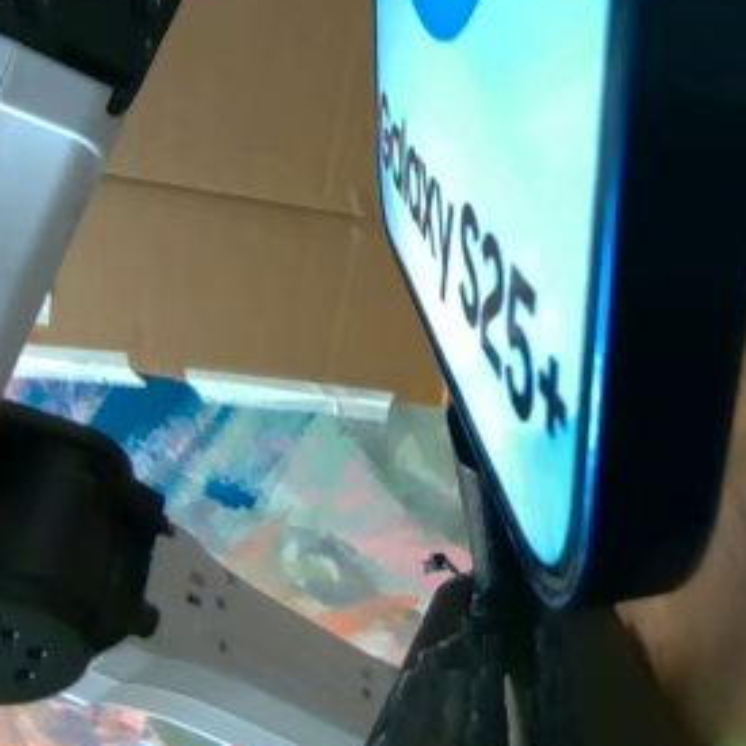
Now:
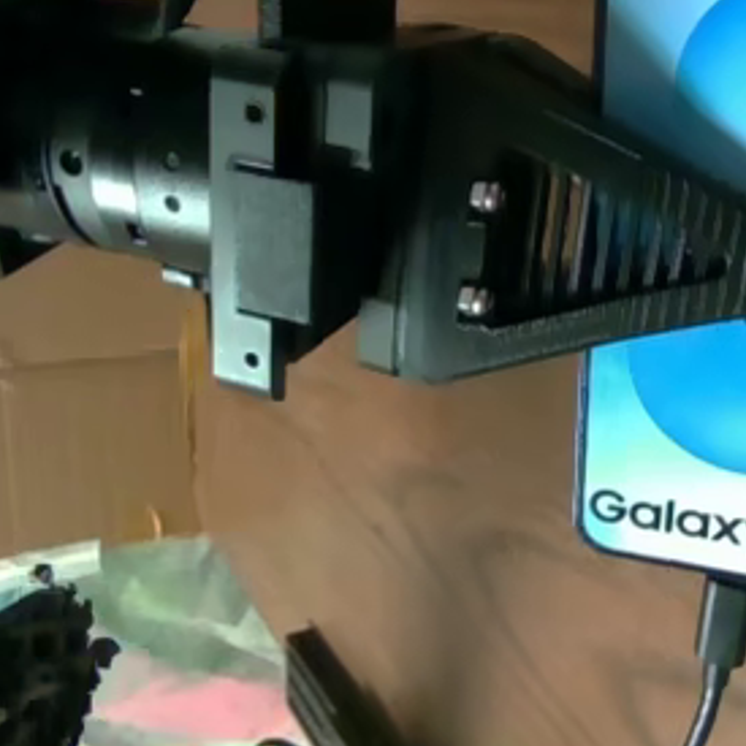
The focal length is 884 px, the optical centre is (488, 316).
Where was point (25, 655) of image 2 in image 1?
on the gripper
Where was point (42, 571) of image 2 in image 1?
[341, 406]
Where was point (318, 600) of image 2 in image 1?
hidden
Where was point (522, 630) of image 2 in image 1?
out of view
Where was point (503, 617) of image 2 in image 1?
out of view
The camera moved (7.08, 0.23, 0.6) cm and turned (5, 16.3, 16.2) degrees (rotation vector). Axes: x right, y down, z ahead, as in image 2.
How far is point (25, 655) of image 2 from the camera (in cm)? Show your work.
In image 1: it moves with the camera, so can't triangulate
Depth by eye ≈ 8.7 cm
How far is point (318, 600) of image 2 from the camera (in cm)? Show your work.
In image 1: hidden, so can't triangulate
Depth by eye ≈ 65.0 cm
